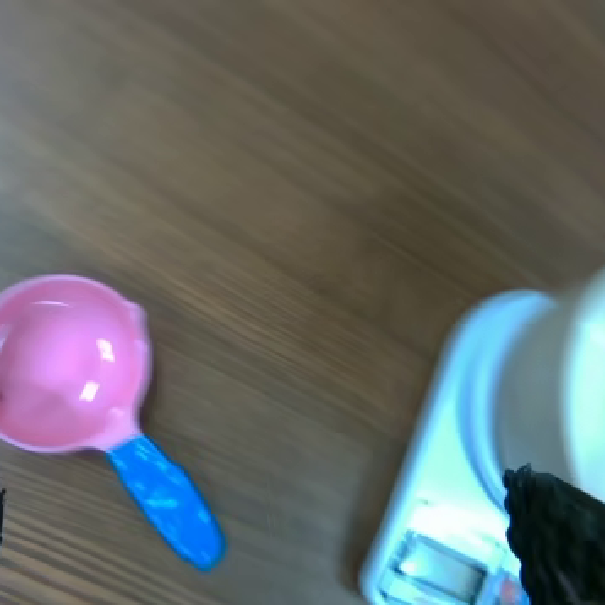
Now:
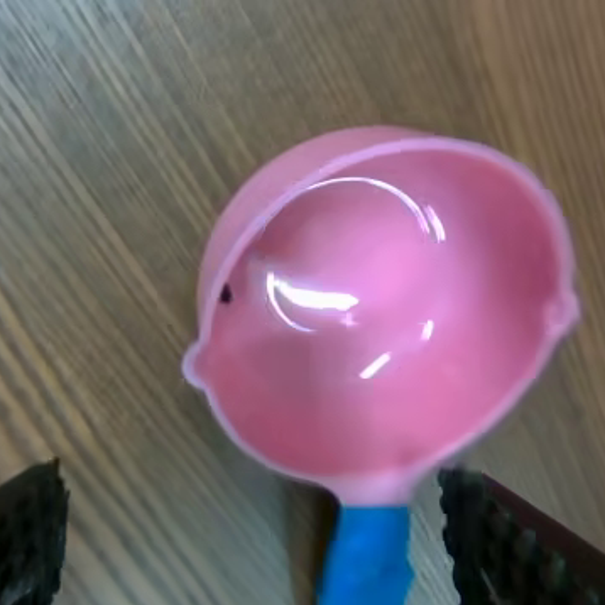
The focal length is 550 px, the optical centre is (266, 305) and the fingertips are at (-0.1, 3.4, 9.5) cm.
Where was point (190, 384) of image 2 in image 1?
out of view
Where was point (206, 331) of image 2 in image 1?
out of view
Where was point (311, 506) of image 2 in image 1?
[86, 459]
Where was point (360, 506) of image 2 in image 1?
[112, 445]
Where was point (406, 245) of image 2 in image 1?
[74, 332]
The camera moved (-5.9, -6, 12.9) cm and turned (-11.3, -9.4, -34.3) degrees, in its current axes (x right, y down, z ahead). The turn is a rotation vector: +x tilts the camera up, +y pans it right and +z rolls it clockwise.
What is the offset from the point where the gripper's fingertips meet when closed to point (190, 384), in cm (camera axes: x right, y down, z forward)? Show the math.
Match in image 1: out of view, so can't triangulate
Depth by eye ≈ 13.8 cm
Right of the camera = (x − centre x) × depth / focal length = (190 − 266) × 13.8 / 550 = -1.9 cm
Down from the camera = (y − centre y) × depth / focal length = (384 − 305) × 13.8 / 550 = 2.0 cm
From the fingertips = (right, down, depth) − fingertips = (-1.9, 2.0, 13.8) − (-0.1, 3.4, 9.5) = (-1.8, -1.4, 4.3) cm
Between the fingers? no
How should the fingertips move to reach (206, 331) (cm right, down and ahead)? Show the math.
Match in image 1: out of view, so can't triangulate
Depth by eye ≈ 9.4 cm
Right of the camera = (x − centre x) × depth / focal length = (206 − 266) × 9.4 / 550 = -1.0 cm
Down from the camera = (y − centre y) × depth / focal length = (331 − 305) × 9.4 / 550 = 0.4 cm
From the fingertips = (right, down, depth) − fingertips = (-1.0, 0.4, 9.4) − (-0.1, 3.4, 9.5) = (-0.9, -3.0, -0.1) cm
Between the fingers? no
